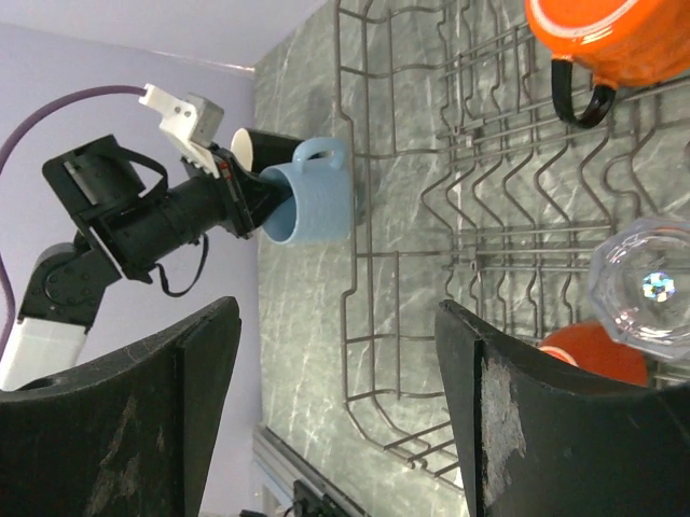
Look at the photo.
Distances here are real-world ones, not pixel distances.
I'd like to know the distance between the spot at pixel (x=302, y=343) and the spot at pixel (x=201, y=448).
59.0 centimetres
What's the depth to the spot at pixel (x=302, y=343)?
68.9 centimetres
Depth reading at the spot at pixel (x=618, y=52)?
22.1 centimetres
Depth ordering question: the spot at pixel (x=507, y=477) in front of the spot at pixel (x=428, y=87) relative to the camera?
Yes
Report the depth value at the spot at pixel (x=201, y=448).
10.8 centimetres
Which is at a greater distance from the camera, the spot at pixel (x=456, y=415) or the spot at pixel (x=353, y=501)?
The spot at pixel (x=353, y=501)
